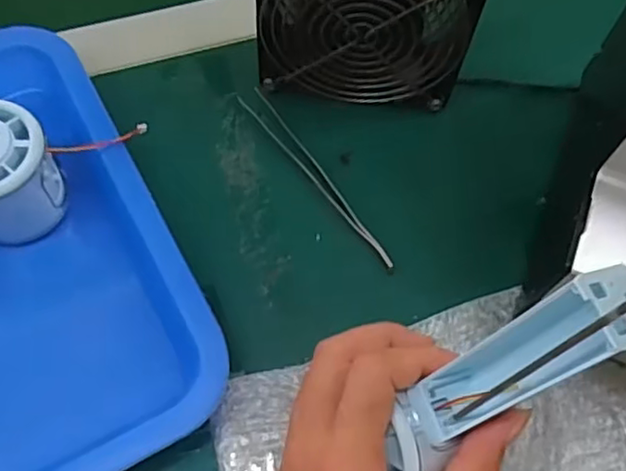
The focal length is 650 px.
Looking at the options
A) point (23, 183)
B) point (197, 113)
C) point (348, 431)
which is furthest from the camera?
point (197, 113)

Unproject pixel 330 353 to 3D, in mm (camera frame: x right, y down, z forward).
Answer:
(7, 51, 281)

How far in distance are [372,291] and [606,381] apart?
5.08 inches

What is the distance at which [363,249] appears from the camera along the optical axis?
367 millimetres

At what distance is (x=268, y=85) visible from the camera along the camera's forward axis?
1.352 ft

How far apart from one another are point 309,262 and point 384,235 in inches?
1.81

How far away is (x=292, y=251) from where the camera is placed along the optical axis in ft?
1.209

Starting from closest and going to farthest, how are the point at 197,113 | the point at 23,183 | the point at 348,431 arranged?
the point at 348,431, the point at 23,183, the point at 197,113

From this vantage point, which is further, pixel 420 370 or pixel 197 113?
pixel 197 113

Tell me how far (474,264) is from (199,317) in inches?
6.09

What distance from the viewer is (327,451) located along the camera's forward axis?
25.1 cm

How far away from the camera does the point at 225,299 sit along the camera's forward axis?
0.354 meters

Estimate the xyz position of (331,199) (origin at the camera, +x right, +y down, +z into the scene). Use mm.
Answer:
(10, -21, 379)

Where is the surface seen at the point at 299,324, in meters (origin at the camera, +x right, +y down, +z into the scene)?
(-0.007, 0.048, 0.352)

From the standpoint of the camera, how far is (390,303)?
0.356 metres

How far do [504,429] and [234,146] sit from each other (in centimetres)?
22.6

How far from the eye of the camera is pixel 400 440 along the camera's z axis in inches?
10.24

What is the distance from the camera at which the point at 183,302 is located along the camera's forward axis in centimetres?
32.0

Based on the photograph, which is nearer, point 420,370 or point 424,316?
point 420,370

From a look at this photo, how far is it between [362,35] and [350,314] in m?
0.154

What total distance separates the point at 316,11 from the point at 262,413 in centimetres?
21.3

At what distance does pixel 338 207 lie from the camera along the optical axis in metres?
0.378

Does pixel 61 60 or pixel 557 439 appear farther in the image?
pixel 61 60
